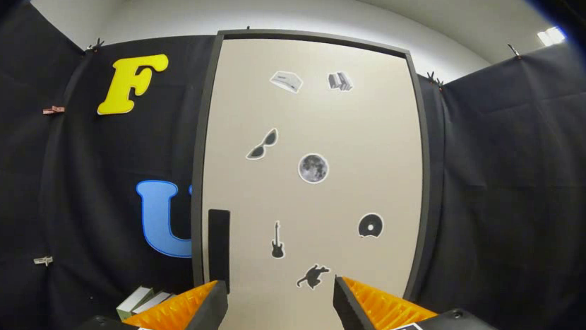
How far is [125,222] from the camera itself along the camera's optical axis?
67.6 centimetres

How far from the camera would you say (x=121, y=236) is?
66.2cm

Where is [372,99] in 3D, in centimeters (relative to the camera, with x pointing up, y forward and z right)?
(12.7, 36.1, 13.4)

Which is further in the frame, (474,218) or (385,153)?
(474,218)

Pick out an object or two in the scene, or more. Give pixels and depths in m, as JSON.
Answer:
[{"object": "dark vertical handle", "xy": [217, 241], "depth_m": 0.311}, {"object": "tall beige cabinet", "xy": [309, 202], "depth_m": 0.332}]

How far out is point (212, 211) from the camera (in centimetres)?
31.7

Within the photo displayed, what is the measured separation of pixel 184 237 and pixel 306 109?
2.138 ft

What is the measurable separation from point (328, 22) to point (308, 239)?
131.6 centimetres

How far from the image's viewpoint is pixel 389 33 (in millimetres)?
1170

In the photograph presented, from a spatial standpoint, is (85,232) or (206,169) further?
(85,232)

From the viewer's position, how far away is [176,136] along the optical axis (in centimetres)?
74.8

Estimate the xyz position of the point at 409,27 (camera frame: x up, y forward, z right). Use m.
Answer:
(1.149, 1.223, 0.845)

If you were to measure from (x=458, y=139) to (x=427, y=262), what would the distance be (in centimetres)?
67.1

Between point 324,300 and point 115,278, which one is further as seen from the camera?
point 115,278

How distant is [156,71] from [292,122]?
794mm

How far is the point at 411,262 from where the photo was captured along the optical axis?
0.331 metres

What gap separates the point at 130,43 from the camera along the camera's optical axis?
75.3 centimetres

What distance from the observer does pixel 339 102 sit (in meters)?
0.355
